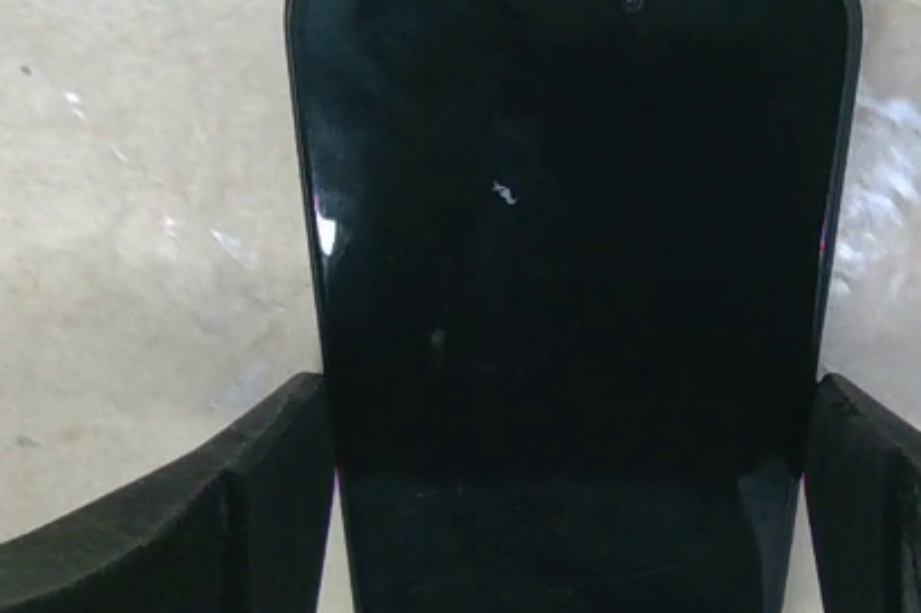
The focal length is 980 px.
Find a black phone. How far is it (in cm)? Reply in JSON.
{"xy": [576, 88], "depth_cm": 12.4}
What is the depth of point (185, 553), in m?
0.088
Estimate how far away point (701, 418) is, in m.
0.144
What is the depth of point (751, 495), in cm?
15.0
